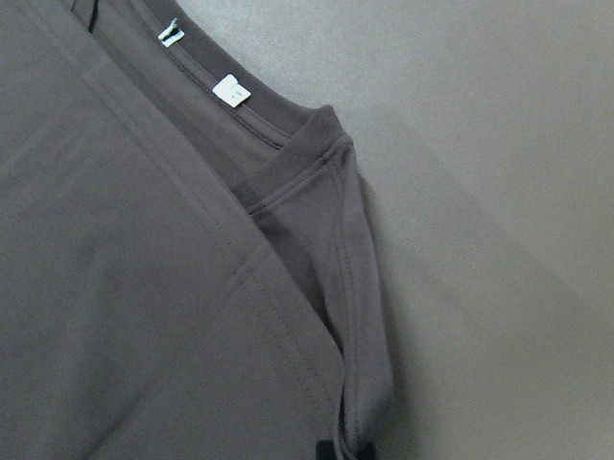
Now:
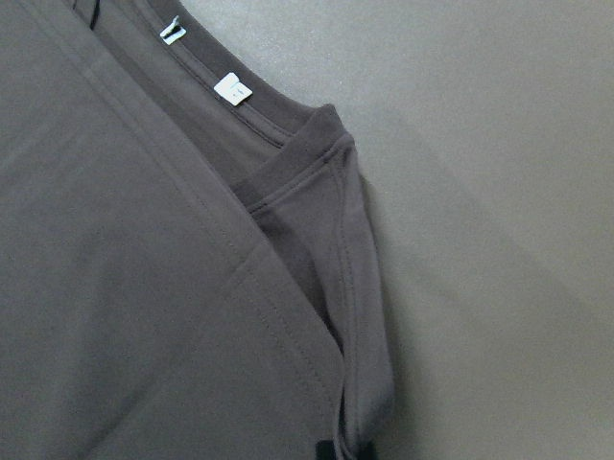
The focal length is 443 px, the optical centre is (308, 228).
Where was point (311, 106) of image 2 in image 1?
[310, 108]
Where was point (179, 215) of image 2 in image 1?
[181, 219]
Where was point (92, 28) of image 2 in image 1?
[91, 30]
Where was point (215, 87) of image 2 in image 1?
[214, 89]
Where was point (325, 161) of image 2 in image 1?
[324, 162]
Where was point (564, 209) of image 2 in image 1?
[565, 212]
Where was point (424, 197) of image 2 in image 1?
[425, 201]
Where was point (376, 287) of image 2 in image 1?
[378, 291]
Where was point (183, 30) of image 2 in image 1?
[182, 32]
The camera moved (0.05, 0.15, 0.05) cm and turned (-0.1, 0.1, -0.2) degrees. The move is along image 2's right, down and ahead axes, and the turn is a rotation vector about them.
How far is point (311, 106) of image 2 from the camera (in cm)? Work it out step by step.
Same point in image 1: (310, 108)
Lens distortion: small
With the camera's turn undone = (310, 108) rotated by (0.1, -0.1, 0.2) degrees = (310, 107)
Shift in x = 310 − 311 = -1 px, too small to triangulate
Estimated depth ≈ 22.9 cm
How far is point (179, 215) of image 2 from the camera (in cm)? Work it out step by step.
Same point in image 1: (181, 219)
Lens distortion: small
With the camera's turn undone = (181, 219) rotated by (0.1, -0.1, 0.2) degrees = (180, 218)
Shift in y = 218 − 215 = 3 px, too small to triangulate
Estimated depth ≈ 23.2 cm
